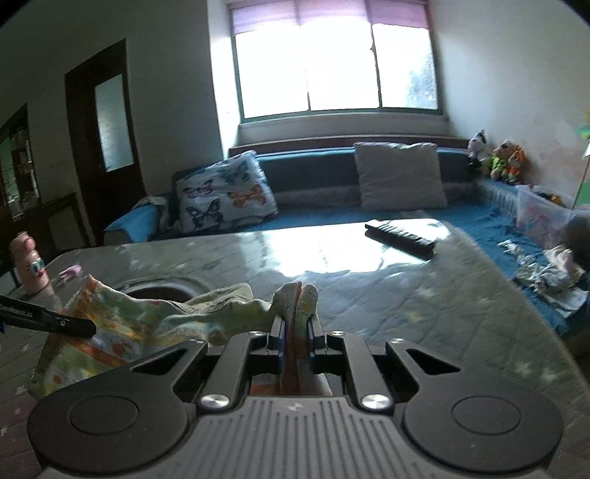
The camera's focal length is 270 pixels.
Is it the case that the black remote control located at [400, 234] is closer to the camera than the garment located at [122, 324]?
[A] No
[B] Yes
[A] No
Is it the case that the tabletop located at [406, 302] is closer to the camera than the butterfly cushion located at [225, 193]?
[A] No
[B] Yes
[B] Yes
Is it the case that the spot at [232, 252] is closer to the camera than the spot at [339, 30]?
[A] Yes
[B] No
[A] Yes
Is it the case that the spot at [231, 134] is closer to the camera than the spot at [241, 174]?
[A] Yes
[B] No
[B] No
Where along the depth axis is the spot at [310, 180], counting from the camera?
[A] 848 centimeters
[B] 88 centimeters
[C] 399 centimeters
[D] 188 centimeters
[D] 188 centimeters
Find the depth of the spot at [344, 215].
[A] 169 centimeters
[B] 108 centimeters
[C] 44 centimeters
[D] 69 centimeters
[A] 169 centimeters
